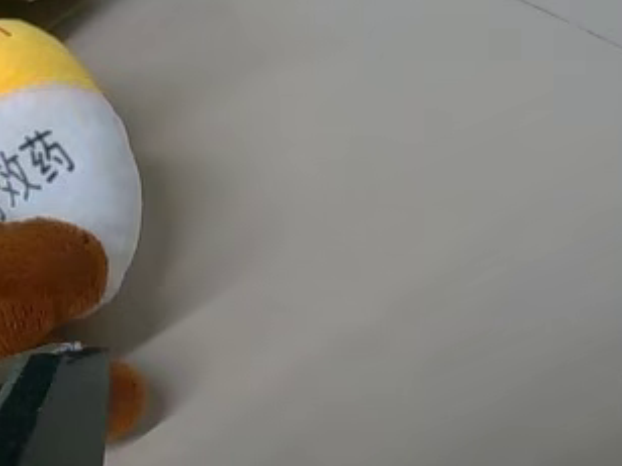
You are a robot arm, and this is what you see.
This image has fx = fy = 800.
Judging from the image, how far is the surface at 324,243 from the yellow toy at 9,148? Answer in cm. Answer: Roughly 9cm.
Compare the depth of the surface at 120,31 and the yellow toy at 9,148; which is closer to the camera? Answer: The yellow toy at 9,148 is closer to the camera.
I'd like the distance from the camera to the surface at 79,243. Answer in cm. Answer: Maybe 18cm.
